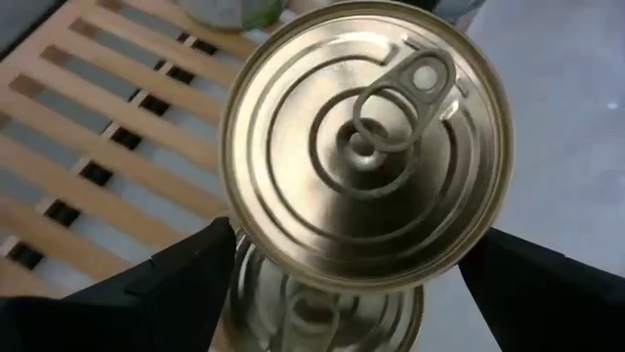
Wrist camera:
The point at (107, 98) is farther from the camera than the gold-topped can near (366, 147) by 11.2 centimetres.
